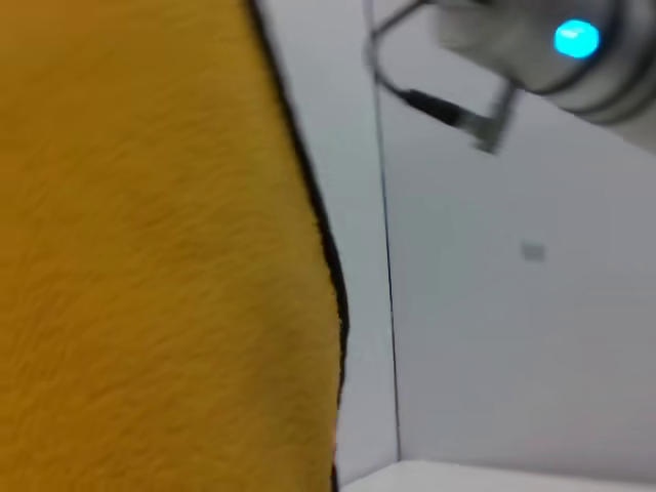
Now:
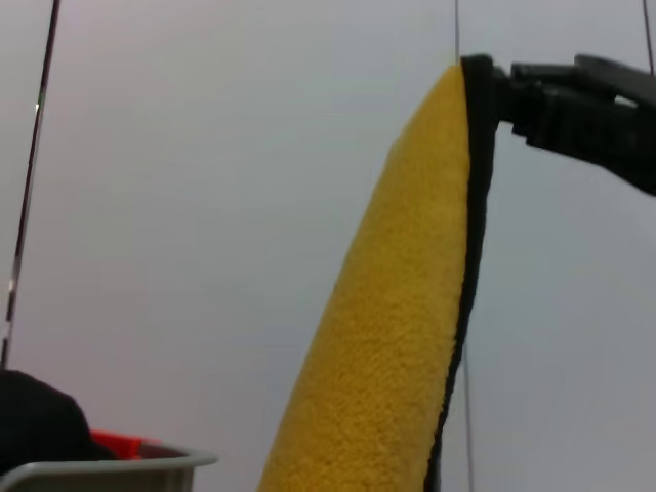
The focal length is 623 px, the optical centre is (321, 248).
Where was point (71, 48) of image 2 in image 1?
out of view
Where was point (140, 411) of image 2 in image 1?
out of view
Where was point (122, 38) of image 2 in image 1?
out of view
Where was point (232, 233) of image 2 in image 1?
out of view
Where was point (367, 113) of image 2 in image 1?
out of view
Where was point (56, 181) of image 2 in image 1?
out of view
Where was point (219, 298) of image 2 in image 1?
out of view
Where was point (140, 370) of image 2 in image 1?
out of view
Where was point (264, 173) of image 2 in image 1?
out of view
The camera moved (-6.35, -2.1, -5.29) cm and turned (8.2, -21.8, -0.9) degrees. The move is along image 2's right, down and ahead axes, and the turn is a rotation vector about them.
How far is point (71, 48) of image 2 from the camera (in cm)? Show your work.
Same point in image 1: out of view, so can't triangulate
Depth: about 45.2 cm
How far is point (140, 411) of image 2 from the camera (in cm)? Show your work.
Same point in image 1: out of view, so can't triangulate
Depth: about 42.4 cm
